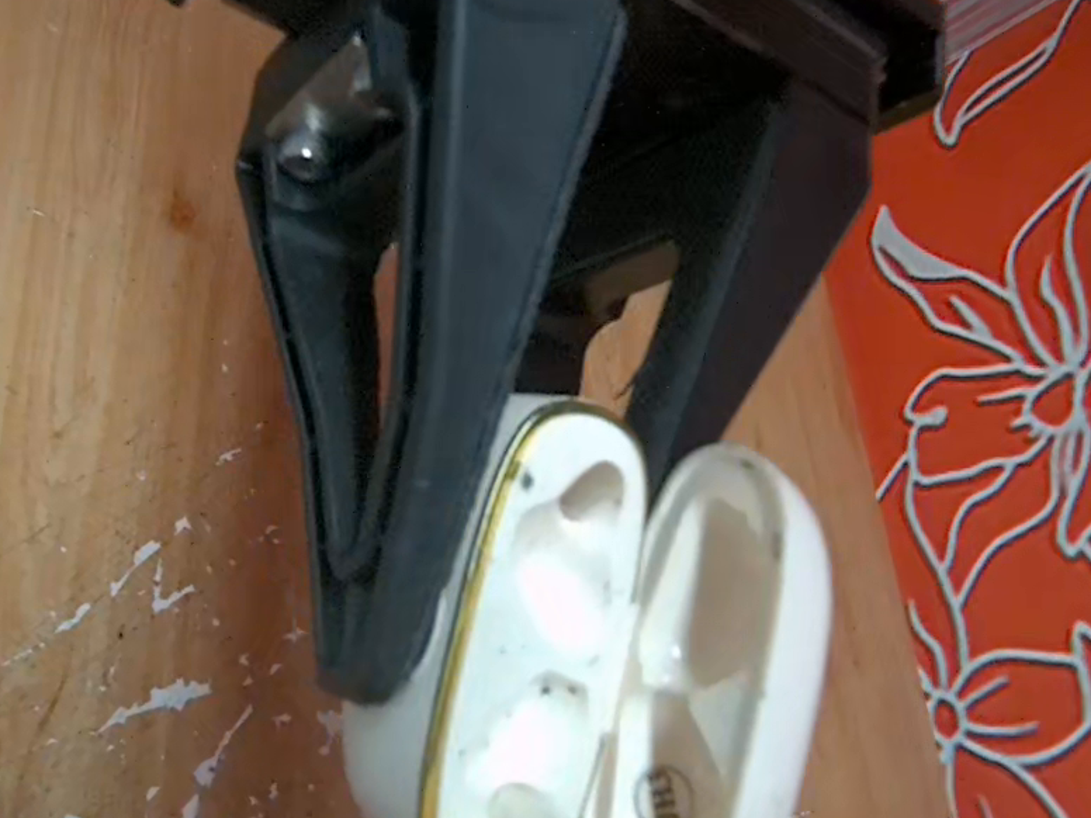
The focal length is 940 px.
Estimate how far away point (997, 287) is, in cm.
74.9
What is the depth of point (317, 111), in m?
0.13
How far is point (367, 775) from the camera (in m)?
0.10
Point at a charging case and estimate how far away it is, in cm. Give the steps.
Location: (578, 765)
Endpoints: (435, 627), (794, 814)
Size in pixels = √((794 - 435)² + (814 - 627)²) = 405 px
Actual size ≈ 3.9 cm
Depth = focal length · actual size / size in pixels = 940 · 3.9 / 405 = 9.1 cm
